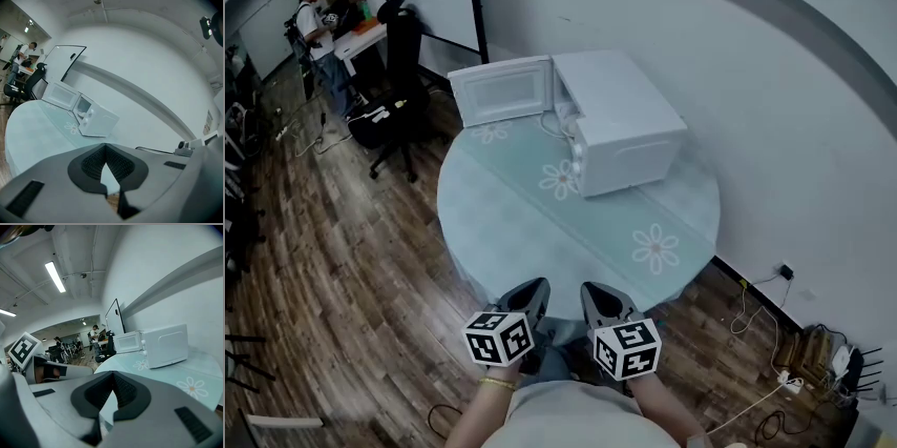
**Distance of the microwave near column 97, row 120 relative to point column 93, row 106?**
about 9.8cm

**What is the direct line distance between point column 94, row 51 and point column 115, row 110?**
about 119.0cm

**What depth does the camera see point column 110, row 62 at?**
about 91.8cm

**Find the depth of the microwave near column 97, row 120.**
about 46.3cm

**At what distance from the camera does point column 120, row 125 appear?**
about 105.2cm

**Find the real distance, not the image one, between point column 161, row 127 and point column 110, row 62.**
about 138.9cm

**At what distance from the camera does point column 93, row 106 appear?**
about 45.5cm

